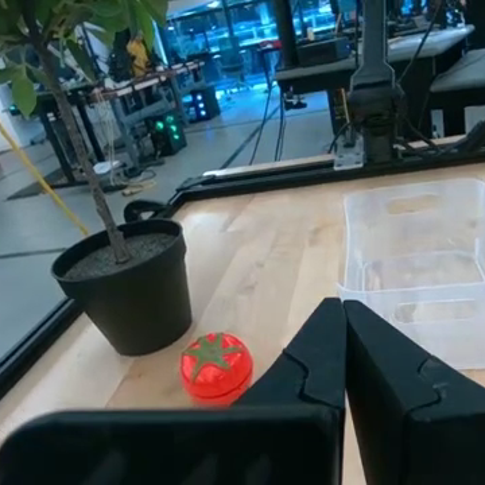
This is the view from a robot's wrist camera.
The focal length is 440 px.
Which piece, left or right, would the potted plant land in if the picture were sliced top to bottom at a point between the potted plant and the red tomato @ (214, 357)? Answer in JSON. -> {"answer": "left"}
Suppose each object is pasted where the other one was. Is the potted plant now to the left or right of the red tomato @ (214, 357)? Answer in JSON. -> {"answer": "right"}
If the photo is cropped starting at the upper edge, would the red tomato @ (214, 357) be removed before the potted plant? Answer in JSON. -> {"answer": "no"}
